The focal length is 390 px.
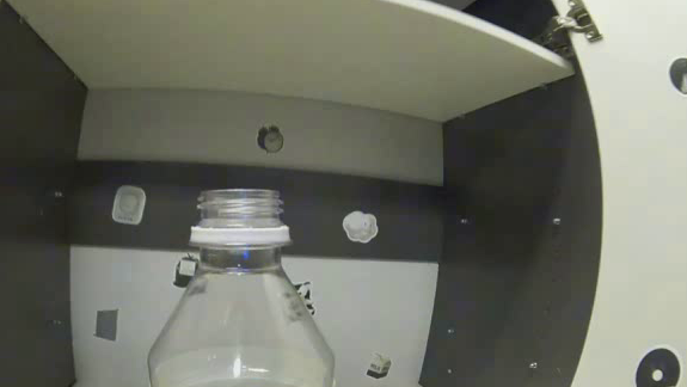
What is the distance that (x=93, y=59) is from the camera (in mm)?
316

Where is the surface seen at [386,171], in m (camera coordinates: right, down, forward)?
(0.059, -0.035, 0.518)

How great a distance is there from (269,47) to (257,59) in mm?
31

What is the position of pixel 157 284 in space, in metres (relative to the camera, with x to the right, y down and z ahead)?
(-0.213, 0.117, 0.388)

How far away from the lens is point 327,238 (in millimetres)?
473

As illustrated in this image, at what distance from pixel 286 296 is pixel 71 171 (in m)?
0.387

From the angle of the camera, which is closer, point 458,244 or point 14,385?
point 14,385

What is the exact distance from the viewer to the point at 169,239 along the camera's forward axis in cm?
40.1

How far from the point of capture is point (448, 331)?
0.475 m

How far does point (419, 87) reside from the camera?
0.440 m

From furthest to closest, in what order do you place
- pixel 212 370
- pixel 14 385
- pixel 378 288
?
pixel 378 288 > pixel 14 385 > pixel 212 370

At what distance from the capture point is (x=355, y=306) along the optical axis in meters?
0.477

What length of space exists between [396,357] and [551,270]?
0.276 metres

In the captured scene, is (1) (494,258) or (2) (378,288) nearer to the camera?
(1) (494,258)

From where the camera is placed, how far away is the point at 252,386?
0.086 metres

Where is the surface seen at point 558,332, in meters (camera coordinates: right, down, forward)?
(0.213, 0.130, 0.300)

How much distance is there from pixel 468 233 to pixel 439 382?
232mm

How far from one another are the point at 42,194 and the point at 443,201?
502mm

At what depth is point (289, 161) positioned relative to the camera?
1.540 ft

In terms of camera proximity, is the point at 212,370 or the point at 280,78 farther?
the point at 280,78

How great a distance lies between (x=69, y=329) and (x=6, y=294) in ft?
0.572

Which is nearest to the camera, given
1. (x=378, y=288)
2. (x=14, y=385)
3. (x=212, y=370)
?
(x=212, y=370)

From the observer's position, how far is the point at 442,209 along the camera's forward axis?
0.543 metres
